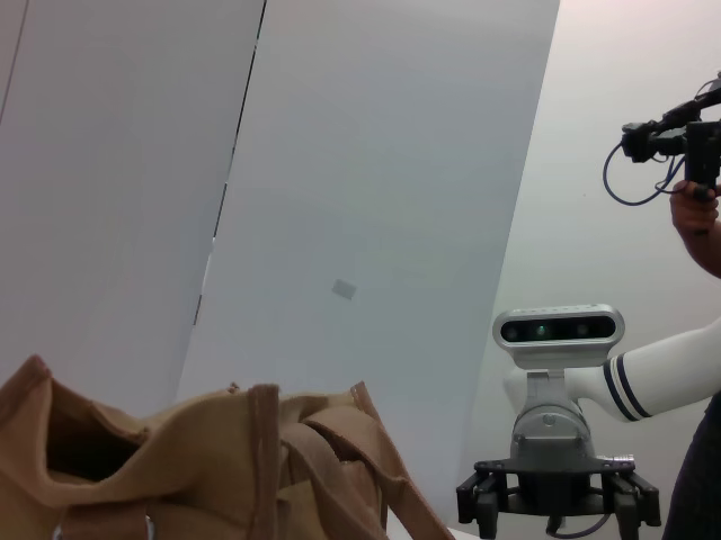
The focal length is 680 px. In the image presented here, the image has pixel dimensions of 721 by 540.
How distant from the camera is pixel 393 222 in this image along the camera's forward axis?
952 millimetres

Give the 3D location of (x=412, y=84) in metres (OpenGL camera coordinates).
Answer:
(0.084, 0.264, -0.962)

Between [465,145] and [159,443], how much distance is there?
0.746 m

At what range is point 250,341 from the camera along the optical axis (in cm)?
98.4

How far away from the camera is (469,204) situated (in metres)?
0.932

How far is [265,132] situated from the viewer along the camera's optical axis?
3.297 feet

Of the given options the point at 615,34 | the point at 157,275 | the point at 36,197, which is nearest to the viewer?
the point at 36,197

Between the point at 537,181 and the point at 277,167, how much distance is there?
74.2 cm

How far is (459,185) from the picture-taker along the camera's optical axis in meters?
0.937

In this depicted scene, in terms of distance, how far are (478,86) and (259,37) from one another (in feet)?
1.078

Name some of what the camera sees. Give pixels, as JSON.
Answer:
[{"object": "person", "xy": [705, 214]}]

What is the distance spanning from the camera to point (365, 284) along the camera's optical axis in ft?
3.129

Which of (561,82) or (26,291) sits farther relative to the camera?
(561,82)

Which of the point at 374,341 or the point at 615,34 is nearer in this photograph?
the point at 374,341

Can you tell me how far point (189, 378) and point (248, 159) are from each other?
0.332m

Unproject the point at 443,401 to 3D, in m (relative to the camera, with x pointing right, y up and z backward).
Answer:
(0.121, -0.172, -0.922)

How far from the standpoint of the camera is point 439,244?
0.936 meters

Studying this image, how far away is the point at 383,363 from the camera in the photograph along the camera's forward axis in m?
0.940
